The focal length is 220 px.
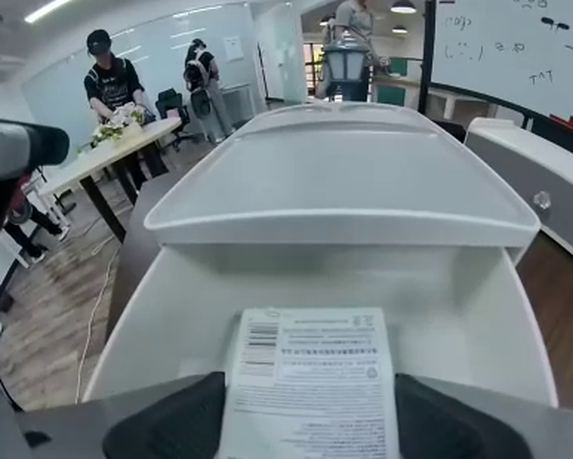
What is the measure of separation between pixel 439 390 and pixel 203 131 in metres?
4.329

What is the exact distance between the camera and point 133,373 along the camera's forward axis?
0.256ft

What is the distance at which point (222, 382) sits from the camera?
0.074 metres

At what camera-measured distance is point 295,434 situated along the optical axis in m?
0.061

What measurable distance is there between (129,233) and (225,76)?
4.734 metres

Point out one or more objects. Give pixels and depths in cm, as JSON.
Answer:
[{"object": "small package", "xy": [307, 413], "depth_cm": 6.6}]

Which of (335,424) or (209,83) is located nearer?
(335,424)

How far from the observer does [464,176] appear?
0.107 m

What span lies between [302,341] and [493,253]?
9.5cm

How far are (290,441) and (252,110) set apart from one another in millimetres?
4744

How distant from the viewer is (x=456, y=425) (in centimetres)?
3.5

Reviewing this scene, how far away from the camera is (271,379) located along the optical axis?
7.6 centimetres

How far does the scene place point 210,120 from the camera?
3.571m

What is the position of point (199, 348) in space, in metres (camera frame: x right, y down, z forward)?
(-0.051, 0.066, 0.112)

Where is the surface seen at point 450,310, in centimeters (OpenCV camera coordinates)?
(9.7, 4.5, 10.5)

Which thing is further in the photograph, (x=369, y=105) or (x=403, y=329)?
(x=369, y=105)

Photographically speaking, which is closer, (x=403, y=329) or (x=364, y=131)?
(x=403, y=329)

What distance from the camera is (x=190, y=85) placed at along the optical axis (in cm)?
322.0
